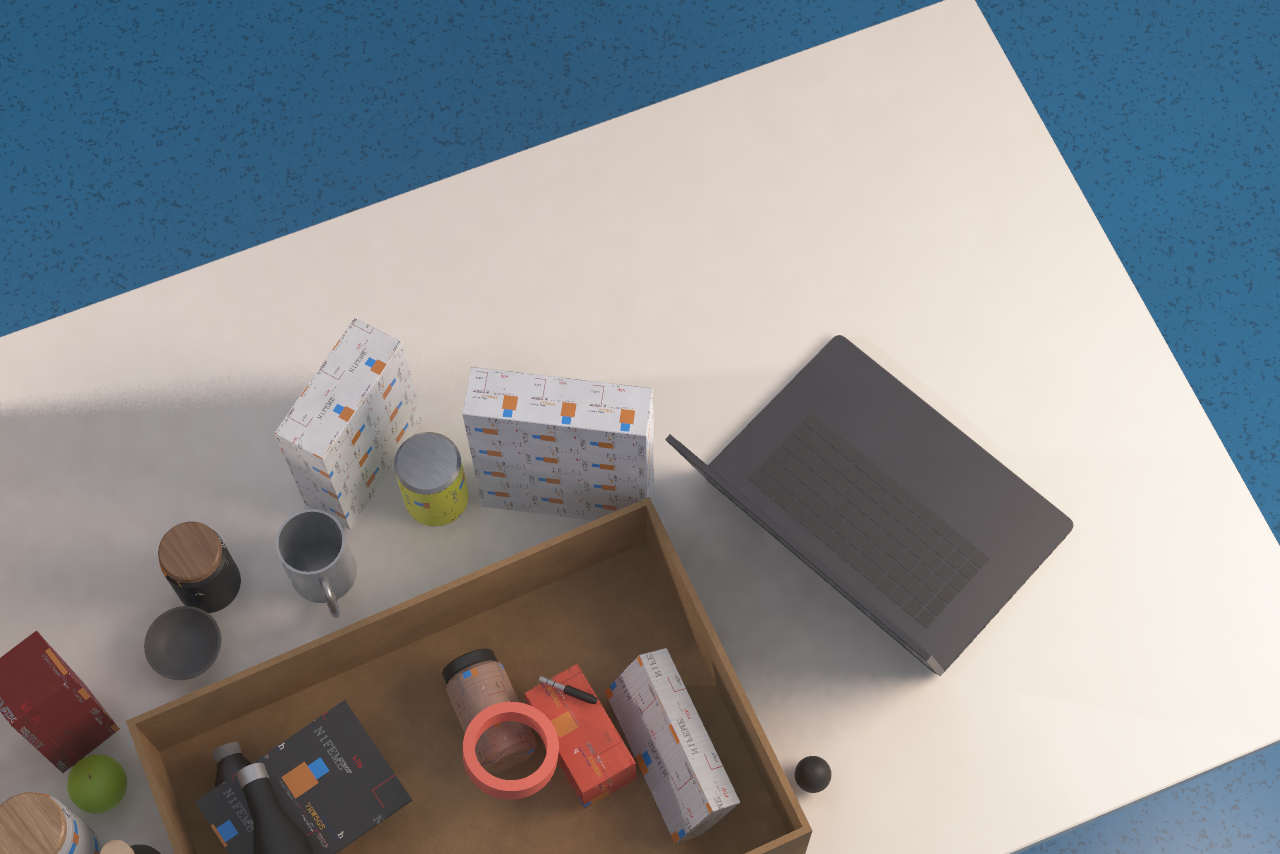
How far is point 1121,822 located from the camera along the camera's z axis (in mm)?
2896

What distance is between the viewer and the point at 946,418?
2473 mm

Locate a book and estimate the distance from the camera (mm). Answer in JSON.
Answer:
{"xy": [315, 787], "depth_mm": 2236}

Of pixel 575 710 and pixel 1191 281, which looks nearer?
pixel 575 710

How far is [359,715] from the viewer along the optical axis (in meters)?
2.338

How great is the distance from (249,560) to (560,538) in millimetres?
378

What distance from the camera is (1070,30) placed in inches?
133.43

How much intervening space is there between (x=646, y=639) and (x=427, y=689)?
248 millimetres

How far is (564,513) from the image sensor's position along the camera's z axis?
241.9cm

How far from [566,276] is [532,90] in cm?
88.2

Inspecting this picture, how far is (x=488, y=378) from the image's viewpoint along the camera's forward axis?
220.2 centimetres

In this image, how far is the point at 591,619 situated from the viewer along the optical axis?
7.803 ft

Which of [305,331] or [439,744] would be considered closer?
[439,744]

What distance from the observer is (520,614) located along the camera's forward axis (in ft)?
7.813

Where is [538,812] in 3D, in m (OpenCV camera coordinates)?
(-0.109, 0.416, 2.294)

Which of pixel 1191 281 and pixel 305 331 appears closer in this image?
pixel 305 331

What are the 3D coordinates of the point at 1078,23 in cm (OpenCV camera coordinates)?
(69.9, -64.3, 339.4)

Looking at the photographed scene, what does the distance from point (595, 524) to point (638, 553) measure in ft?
0.412
